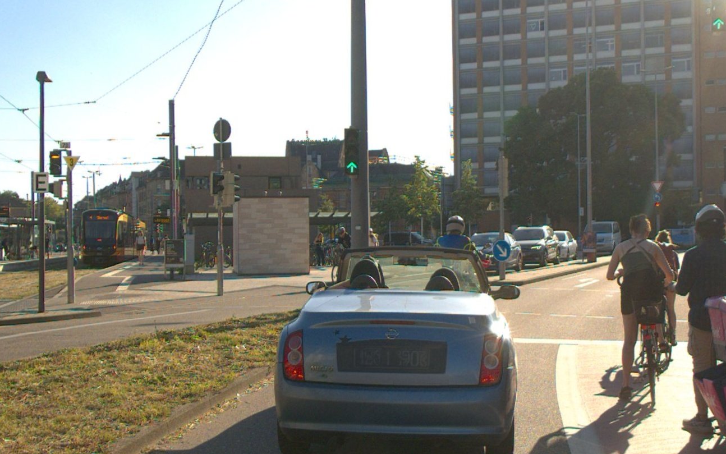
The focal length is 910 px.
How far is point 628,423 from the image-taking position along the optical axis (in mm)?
7815

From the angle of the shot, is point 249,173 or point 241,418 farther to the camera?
point 249,173

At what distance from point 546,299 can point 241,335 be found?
10.3 m

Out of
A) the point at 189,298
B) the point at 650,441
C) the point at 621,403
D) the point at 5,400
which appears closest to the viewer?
the point at 650,441

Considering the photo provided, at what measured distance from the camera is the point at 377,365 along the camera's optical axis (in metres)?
5.87

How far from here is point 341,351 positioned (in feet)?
19.1

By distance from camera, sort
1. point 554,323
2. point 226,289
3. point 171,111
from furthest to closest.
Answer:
point 171,111, point 226,289, point 554,323

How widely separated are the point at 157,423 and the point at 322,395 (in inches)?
67.1

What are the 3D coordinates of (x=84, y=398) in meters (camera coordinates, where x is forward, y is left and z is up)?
(7.76, 2.37, -1.39)

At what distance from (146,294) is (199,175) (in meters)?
47.7

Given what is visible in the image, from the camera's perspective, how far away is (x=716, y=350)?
7096 mm

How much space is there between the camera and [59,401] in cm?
749

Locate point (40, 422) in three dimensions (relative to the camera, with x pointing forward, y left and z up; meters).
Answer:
(6.82, 2.40, -1.39)

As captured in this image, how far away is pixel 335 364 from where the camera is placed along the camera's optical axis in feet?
19.0

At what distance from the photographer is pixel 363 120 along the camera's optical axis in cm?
1649

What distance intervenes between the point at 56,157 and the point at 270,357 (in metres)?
13.2

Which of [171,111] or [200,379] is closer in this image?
[200,379]

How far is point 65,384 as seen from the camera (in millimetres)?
8195

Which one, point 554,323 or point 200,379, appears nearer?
point 200,379

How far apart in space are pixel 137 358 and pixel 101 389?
182cm

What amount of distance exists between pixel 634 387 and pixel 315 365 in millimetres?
4029

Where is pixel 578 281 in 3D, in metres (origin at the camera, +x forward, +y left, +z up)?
(27.15, -6.48, -1.57)

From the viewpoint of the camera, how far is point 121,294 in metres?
24.9
